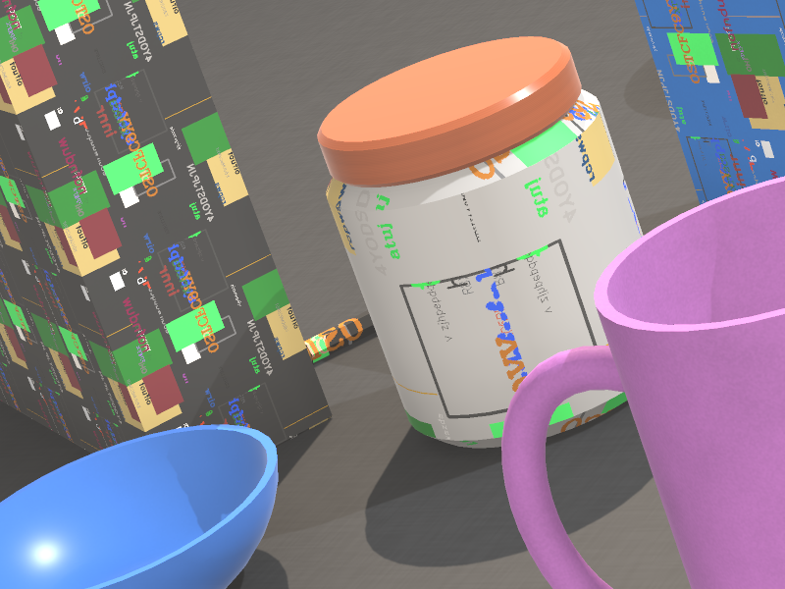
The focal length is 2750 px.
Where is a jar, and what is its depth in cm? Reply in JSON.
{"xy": [479, 227], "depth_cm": 79.7}
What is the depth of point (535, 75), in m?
0.807
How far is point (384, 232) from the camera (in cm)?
80.8
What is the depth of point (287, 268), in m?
1.059
